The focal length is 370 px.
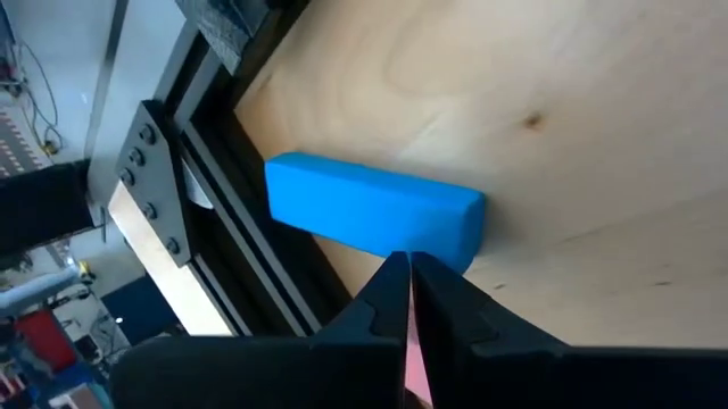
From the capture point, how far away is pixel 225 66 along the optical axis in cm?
11.0

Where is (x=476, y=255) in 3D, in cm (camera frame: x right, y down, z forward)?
(3.4, 1.5, 11.5)

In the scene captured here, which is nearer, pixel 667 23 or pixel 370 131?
pixel 667 23

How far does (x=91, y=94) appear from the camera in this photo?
6.323 ft

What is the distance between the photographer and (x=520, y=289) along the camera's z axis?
0.111 metres

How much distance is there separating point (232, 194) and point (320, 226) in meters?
0.041

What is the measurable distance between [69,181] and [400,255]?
3.101 m

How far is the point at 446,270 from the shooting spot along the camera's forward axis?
9.0 cm

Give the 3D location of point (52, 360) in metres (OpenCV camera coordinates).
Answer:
(-2.766, 1.343, 3.208)

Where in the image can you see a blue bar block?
(370, 211)

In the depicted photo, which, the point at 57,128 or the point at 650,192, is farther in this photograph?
the point at 57,128

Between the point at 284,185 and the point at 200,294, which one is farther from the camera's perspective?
the point at 200,294

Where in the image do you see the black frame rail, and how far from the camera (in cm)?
(245,244), 15.3 cm

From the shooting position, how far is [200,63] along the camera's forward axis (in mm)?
125

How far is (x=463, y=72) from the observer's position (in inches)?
3.78

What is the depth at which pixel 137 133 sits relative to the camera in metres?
0.153

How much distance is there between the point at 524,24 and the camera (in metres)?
0.084

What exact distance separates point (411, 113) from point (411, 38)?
20 millimetres

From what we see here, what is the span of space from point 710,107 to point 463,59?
0.170 feet
